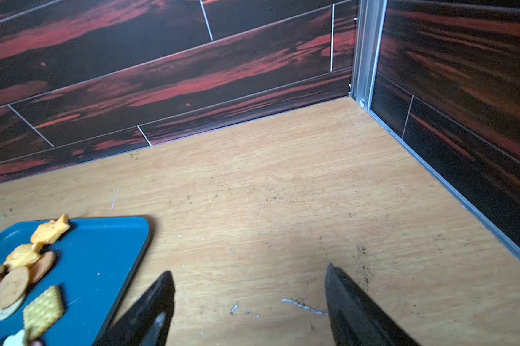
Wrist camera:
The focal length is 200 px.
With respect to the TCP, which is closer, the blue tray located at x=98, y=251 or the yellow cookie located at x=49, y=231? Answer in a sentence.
Looking at the blue tray located at x=98, y=251 and the yellow cookie located at x=49, y=231, the one closer to the robot's fingers is the blue tray.

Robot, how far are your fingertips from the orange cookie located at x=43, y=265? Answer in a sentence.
From the end effector fingertips to the orange cookie located at x=43, y=265 it is 33.3 centimeters.

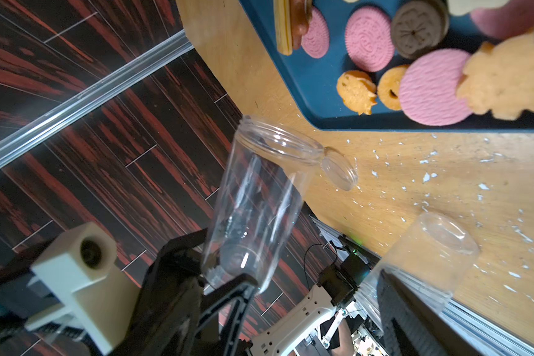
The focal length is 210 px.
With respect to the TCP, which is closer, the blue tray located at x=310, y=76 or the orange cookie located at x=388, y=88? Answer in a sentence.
Looking at the blue tray located at x=310, y=76 and the orange cookie located at x=388, y=88, the one closer to the robot's fingers is the orange cookie.

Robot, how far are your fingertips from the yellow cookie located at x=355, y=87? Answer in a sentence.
From the end effector fingertips to the yellow cookie located at x=355, y=87 it is 15.4 centimeters.

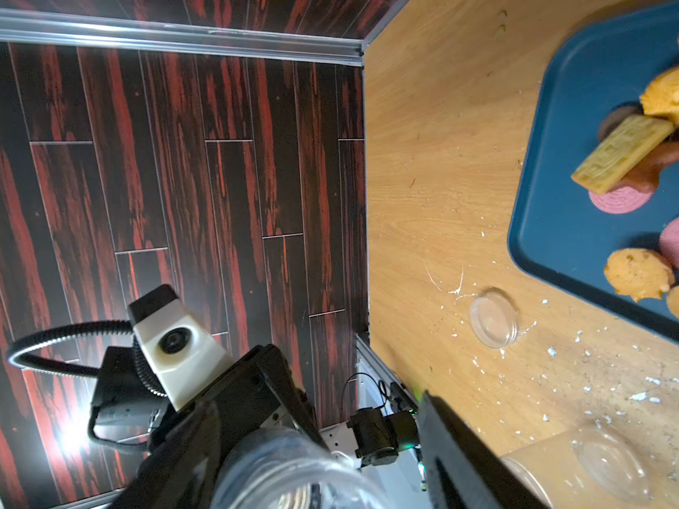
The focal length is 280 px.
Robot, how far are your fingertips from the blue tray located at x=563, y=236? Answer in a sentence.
From the end effector fingertips to the blue tray located at x=563, y=236 it is 32.7 centimeters.

